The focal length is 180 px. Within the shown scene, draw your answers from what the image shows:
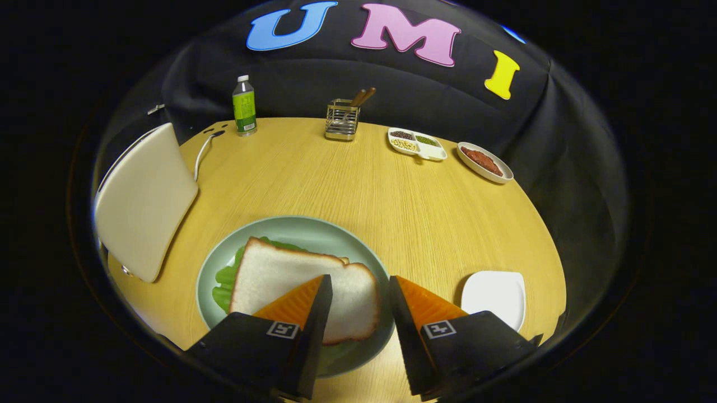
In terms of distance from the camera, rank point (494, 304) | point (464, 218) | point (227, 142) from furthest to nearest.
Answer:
point (227, 142)
point (464, 218)
point (494, 304)

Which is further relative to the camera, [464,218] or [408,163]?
[408,163]

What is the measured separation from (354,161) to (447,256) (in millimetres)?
268

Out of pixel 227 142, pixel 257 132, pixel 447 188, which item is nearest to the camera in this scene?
pixel 447 188

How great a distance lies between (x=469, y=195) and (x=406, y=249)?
0.724ft

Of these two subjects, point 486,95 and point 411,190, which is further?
point 486,95

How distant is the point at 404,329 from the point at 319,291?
0.064m

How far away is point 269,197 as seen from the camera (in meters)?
0.261

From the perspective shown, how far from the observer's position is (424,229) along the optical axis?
0.260 m

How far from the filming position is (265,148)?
36.9 centimetres

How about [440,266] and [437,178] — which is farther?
[437,178]

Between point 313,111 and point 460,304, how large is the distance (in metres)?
0.714

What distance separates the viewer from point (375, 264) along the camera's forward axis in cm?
17.5

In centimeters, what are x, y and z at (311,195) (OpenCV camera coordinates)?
(-8.2, -2.5, 27.9)

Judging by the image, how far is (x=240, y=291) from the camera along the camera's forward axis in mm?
111

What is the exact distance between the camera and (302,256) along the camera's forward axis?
0.505 ft

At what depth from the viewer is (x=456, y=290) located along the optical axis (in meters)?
0.191

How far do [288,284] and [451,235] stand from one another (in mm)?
234

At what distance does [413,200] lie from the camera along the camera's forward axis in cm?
30.3

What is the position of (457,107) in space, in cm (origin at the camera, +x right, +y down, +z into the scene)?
(34.5, -42.8, 51.1)

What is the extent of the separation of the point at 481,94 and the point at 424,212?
24.69 inches

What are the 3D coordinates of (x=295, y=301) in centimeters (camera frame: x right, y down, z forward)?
(-4.3, 6.7, 9.7)

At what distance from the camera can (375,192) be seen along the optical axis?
30.3 centimetres
